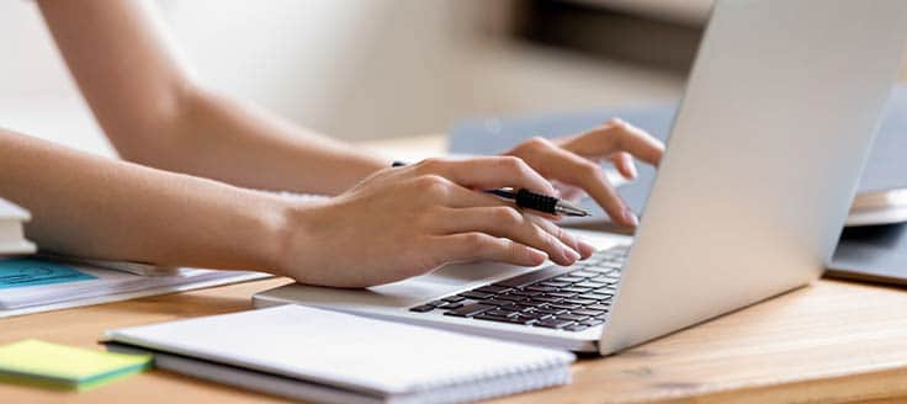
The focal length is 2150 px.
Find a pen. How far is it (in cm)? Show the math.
Pixel: (534, 201)
Opposite edges: (393, 164), (588, 213)
Apparent size = √((588 - 393)² + (213 - 164)²) = 201 px
Actual size ≈ 10.6 cm
Depth = focal length × actual size / apparent size = 2150 × 10.6 / 201 = 113.4 cm
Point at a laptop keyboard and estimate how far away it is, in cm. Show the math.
Pixel: (545, 294)
Opposite edges: (409, 309), (619, 280)
Apparent size = √((619 - 409)² + (309 - 280)²) = 212 px
Actual size ≈ 10.9 cm
Depth = focal length × actual size / apparent size = 2150 × 10.9 / 212 = 110.5 cm
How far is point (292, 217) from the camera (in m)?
1.152
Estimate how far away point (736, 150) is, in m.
1.060
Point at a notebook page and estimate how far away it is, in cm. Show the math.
Pixel: (344, 349)
Opposite edges: (107, 334), (566, 363)
Apparent size = √((566 - 107)² + (363 - 334)²) = 460 px
Actual size ≈ 21.0 cm
Depth = focal length × actual size / apparent size = 2150 × 21.0 / 460 = 98.2 cm
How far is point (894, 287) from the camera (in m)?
1.213
